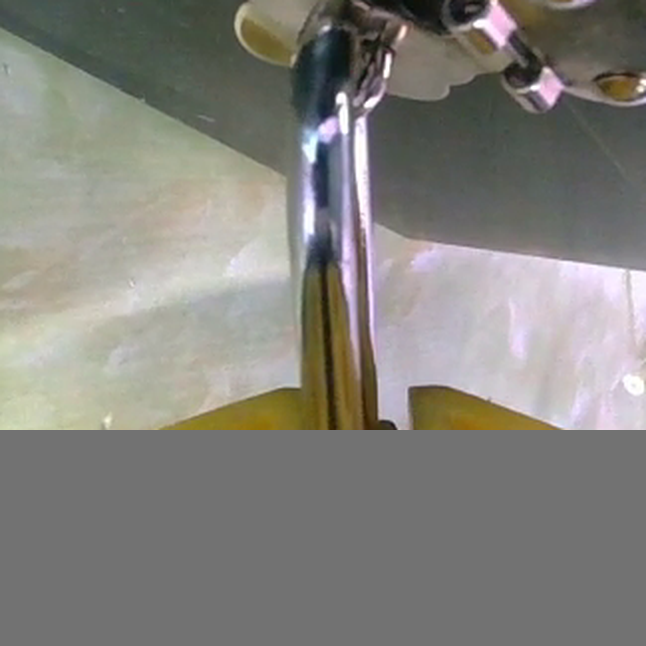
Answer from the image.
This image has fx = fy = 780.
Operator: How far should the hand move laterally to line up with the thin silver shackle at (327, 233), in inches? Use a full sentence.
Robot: The left-right offset of the thin silver shackle at (327, 233) with respect to the end effector is 0.1 in to the left.
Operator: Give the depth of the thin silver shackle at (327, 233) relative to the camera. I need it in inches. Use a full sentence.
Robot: The range from the camera to the thin silver shackle at (327, 233) is 2.5 in.
